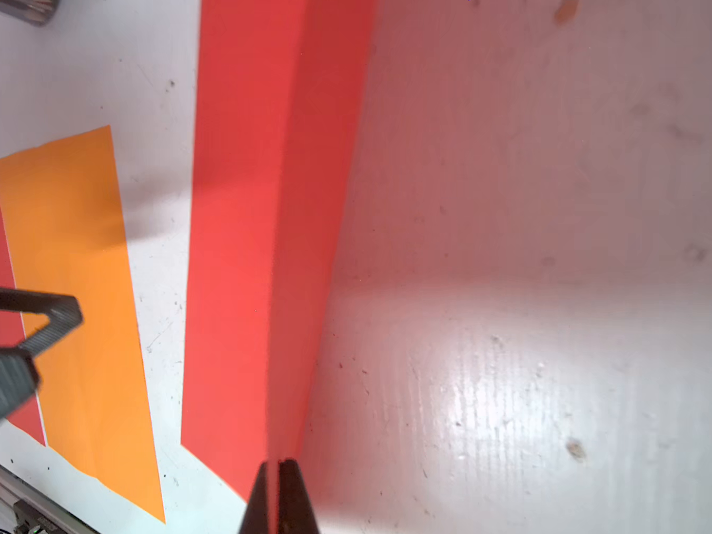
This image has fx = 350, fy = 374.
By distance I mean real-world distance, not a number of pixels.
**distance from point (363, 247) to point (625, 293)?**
About 90 mm.

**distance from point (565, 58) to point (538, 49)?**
About 8 mm.

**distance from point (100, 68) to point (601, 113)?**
About 269 mm.

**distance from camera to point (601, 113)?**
About 128 mm.

